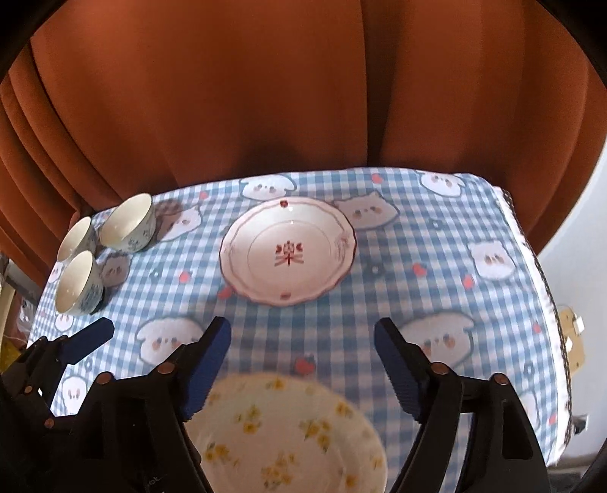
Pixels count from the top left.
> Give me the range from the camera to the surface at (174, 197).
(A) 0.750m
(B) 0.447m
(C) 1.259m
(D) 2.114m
B
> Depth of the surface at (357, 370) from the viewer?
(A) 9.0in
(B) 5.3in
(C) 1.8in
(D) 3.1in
A
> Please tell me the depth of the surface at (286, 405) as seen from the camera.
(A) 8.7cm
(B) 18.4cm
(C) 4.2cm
B
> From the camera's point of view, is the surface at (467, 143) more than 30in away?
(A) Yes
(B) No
B
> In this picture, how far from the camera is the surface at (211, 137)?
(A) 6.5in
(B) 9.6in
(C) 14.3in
C
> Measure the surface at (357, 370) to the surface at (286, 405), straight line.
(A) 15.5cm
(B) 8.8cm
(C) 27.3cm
B
